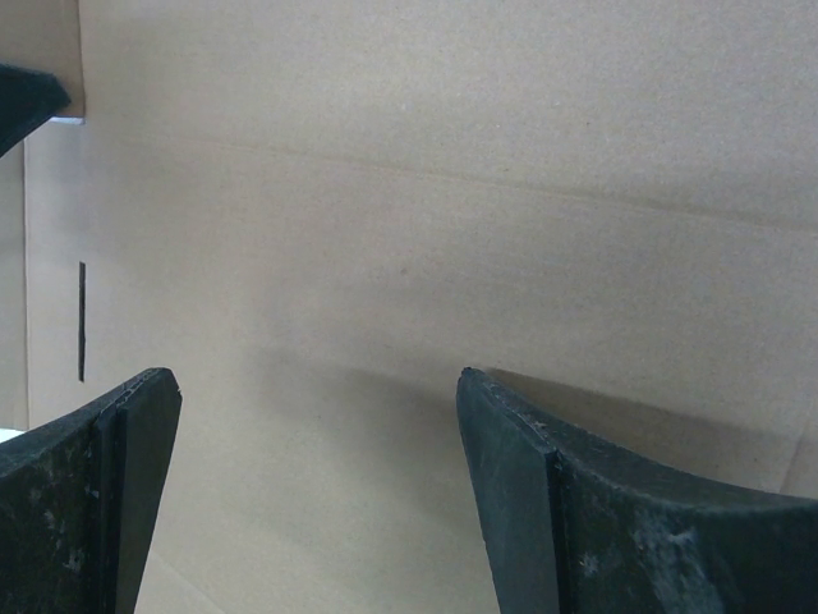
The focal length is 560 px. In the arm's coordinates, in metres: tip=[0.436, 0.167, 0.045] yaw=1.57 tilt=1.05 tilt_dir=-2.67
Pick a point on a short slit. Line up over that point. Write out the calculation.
Short slit: at (81, 321)
Going straight down, the gripper lands at: (378, 372)
Gap right in the image ≈ -0.183 m
Gap up in the image ≈ 0.016 m
Image right, in the arm's axes = (cos(yaw), sin(yaw)) = (cos(1.57), sin(1.57)) = (0.001, 1.000)
Image up, in the arm's axes = (-sin(yaw), cos(yaw)) = (-1.000, 0.001)
Move = gap right × image right + gap up × image up = -0.183 × (0.001, 1.000) + 0.016 × (-1.000, 0.001) = (-0.016, -0.183) m
New position = tip + move = (0.436, 0.167) + (-0.016, -0.183) = (0.420, -0.016) m
Distance to move = √((-0.016)² + (-0.183)²) = 0.184 m
Lined up before moving (within 0.02 m)? 0.184 ≥ 0.02, so no
